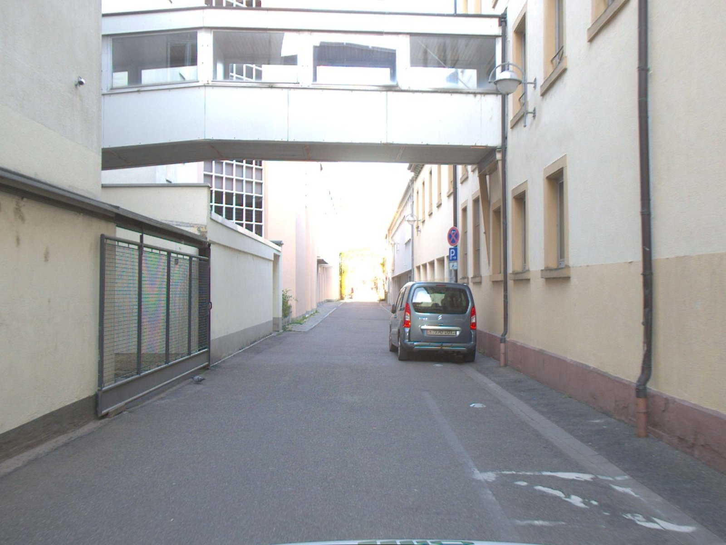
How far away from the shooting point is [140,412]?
9.40m

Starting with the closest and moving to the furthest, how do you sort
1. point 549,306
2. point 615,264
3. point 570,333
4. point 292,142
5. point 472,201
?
point 615,264, point 570,333, point 549,306, point 292,142, point 472,201

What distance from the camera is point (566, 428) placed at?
862 centimetres

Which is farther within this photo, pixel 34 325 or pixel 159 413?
pixel 159 413

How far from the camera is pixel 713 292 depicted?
6391 mm

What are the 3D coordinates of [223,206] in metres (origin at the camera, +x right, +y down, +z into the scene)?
(-5.87, -2.64, 31.01)

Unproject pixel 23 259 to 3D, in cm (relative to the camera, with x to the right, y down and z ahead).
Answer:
(-293, -11, 638)

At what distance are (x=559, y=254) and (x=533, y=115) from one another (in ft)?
8.61

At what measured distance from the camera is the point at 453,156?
16603 millimetres

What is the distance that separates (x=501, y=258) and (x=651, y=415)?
32.5 ft

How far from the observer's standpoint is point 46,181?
6.94 m

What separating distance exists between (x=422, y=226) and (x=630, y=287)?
28514 millimetres

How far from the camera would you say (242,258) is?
60.4 ft

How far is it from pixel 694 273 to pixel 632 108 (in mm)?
2356

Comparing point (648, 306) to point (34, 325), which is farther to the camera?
point (648, 306)

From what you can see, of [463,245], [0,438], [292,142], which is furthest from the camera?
[463,245]

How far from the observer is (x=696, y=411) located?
6.67m

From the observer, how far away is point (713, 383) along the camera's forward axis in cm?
642

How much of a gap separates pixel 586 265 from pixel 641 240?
208 cm

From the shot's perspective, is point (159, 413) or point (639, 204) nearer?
point (639, 204)

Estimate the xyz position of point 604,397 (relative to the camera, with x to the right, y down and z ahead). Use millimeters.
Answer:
(3060, 1505, 9221)

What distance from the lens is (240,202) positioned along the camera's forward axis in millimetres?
33962

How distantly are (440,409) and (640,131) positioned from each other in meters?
4.32
